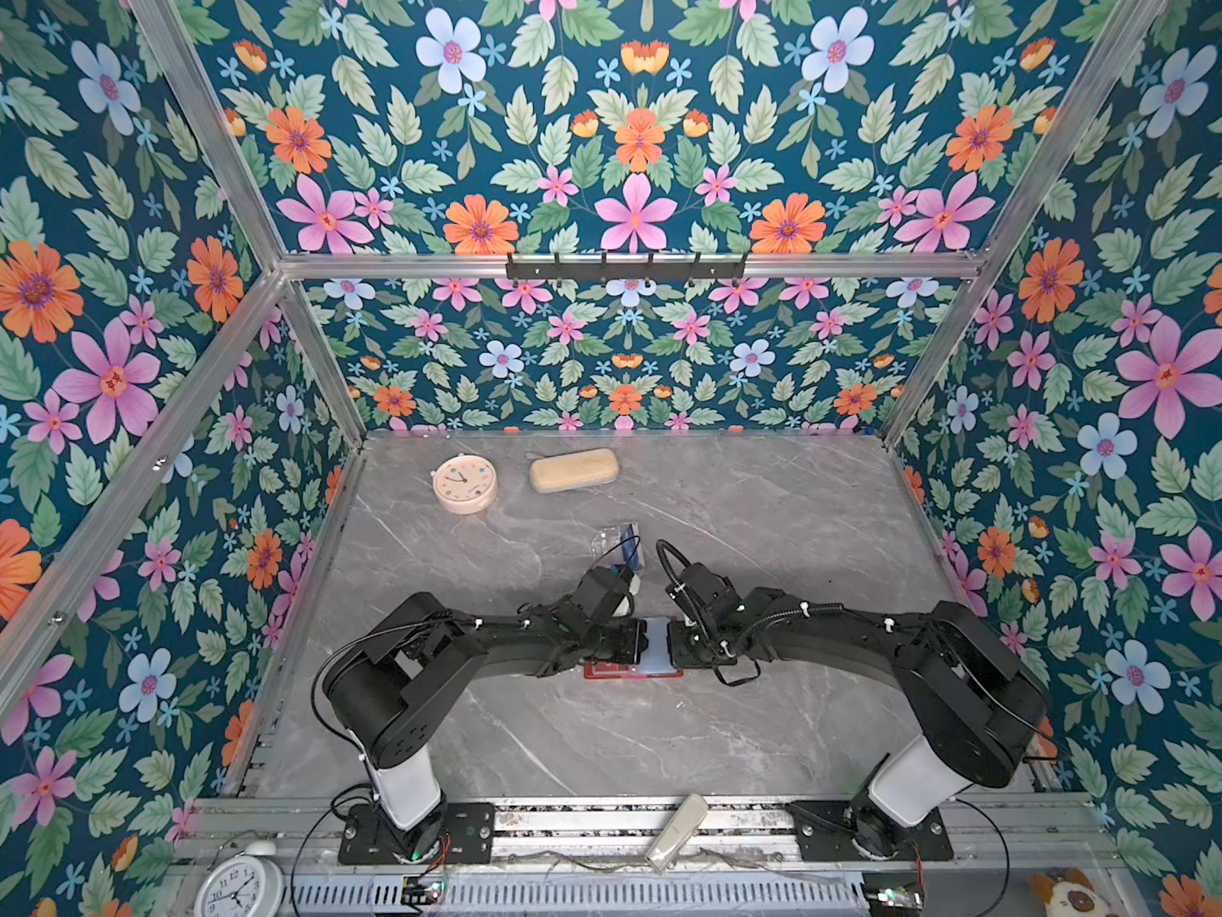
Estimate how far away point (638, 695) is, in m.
0.881
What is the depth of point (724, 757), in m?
0.826
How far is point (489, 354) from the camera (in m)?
1.111
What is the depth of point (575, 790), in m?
0.798
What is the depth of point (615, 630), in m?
0.818
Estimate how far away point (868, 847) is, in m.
0.719
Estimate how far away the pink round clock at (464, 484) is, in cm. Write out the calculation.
True span ≈ 12.8 cm
Endpoints: (433, 484), (496, 484)
Span in the image = 496 - 433 = 63 px
Focal length ≈ 560 px
Depth = focal length * true span / span in the image = 560 * 12.8 / 63 = 113.8 cm
